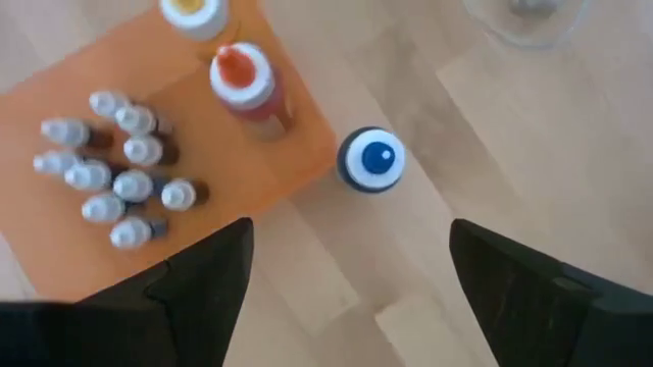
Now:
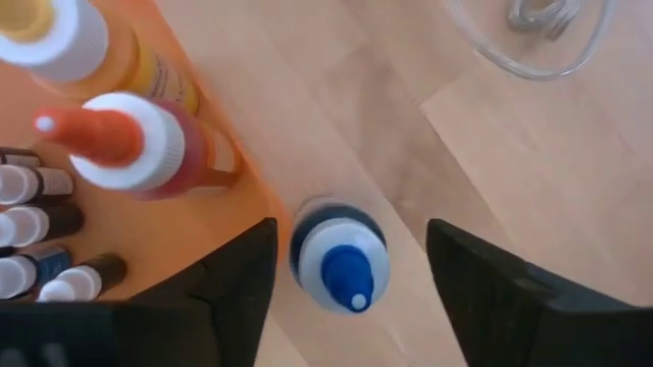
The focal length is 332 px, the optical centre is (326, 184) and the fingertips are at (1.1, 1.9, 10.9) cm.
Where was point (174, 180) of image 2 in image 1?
[262, 107]
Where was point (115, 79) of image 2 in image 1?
[230, 39]
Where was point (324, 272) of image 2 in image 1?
[364, 157]
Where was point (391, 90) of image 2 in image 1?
[413, 61]
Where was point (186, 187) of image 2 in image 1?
[266, 116]
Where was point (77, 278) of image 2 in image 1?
[185, 189]
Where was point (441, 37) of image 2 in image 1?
[455, 20]
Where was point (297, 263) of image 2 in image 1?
[344, 159]
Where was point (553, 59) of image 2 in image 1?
[547, 34]
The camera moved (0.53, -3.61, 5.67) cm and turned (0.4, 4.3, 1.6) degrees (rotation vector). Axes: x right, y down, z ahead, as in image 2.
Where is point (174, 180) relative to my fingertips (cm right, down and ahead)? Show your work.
Same point in image 1: (262, 107)
Lens distortion: small
With the camera's turn undone = (262, 107) rotated by (-0.4, -4.3, -1.6) degrees = (234, 110)
Shift in y = 110 − 180 = -70 px
Pixels from centre = 110 − 184 = -74 px
Depth = (focal length × move down − pixels from centre × move ahead) / shift = (332 × (-3.61) − (-74) × 5.67) / (-70) = (-1198.52 − (-419.58)) / (-70) = -778.94 / (-70) = 11.1 cm
Right of the camera = (x − centre x) × depth / focal length = (174 − 326) × 11.1 / 332 = -5.1 cm
Down from the camera = (y − centre y) × depth / focal length = (180 − 184) × 11.1 / 332 = -0.1 cm
From the fingertips = (right, down, depth) − fingertips = (-5.1, -0.1, 11.1) − (1.1, 1.9, 10.9) = (-6.2, -2.0, 0.2) cm
Between the fingers? no
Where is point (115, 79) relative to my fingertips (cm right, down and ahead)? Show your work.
Same point in image 1: (230, 39)
Lens distortion: small
With the camera's turn undone = (230, 39) rotated by (-0.4, -4.3, -1.6) degrees = (199, 41)
Shift in x = 199 − 115 = 84 px
Pixels from centre = 199 − 326 = -127 px
Depth = (focal length × move right − pixels from centre × move ahead) / shift = (332 × 0.53 − (-127) × 5.67) / 84 = (175.96 − (-720.09)) / 84 = 896.05 / 84 = 10.7 cm
Right of the camera = (x − centre x) × depth / focal length = (115 − 326) × 10.7 / 332 = -6.8 cm
Down from the camera = (y − centre y) × depth / focal length = (79 − 184) × 10.7 / 332 = -3.4 cm
From the fingertips = (right, down, depth) − fingertips = (-6.8, -3.4, 10.7) − (1.1, 1.9, 10.9) = (-7.9, -5.3, -0.2) cm
Between the fingers? no
